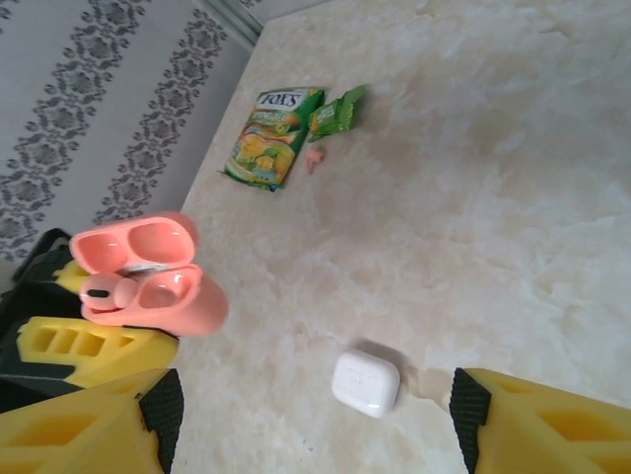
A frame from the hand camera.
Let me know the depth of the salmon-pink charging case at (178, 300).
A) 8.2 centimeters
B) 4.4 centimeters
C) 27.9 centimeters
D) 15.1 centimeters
D) 15.1 centimeters

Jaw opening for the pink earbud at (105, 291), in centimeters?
1.4 centimeters

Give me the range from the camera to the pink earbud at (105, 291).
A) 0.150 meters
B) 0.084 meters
A) 0.150 meters

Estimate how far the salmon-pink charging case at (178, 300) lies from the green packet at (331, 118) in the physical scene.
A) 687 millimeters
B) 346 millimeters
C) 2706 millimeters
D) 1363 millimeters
B) 346 millimeters

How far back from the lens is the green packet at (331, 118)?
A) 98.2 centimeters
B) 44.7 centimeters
B) 44.7 centimeters

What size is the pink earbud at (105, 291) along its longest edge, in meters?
0.021 meters

